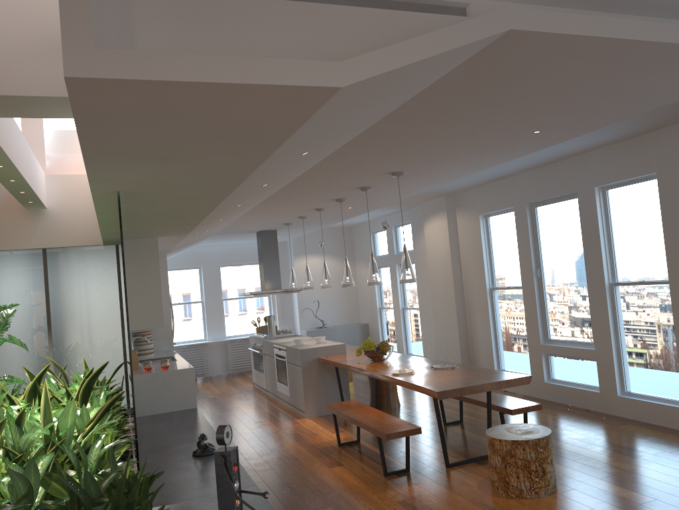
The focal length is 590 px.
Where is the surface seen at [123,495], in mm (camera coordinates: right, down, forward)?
(-1070, 1192, 2915)

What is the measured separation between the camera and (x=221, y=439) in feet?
9.60

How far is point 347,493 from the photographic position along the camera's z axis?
446 cm

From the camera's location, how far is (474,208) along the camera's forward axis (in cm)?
805

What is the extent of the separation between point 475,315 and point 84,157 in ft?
21.2

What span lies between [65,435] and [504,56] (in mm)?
3328

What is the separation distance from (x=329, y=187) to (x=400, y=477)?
2712 mm

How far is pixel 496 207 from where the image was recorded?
24.9 ft

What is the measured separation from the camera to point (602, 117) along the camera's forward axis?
3900 mm

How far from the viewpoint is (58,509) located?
2795mm

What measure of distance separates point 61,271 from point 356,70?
5.68 metres

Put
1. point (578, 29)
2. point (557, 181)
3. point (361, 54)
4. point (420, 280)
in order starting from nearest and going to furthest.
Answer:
point (361, 54)
point (578, 29)
point (557, 181)
point (420, 280)

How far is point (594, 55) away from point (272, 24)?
1529 millimetres

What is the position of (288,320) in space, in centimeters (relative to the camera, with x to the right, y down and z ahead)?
(-104, 134, 1204)

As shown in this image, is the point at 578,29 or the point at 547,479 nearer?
the point at 578,29

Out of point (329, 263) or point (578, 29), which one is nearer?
point (578, 29)

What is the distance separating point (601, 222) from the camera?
603cm

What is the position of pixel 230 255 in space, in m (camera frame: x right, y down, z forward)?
(-2.19, 0.01, 11.81)

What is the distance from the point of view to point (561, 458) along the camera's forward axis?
4820 mm

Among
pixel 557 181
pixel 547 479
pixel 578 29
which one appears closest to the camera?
pixel 578 29

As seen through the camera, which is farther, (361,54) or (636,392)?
(636,392)

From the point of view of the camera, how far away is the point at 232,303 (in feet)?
38.9

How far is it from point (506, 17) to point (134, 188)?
2.30 meters
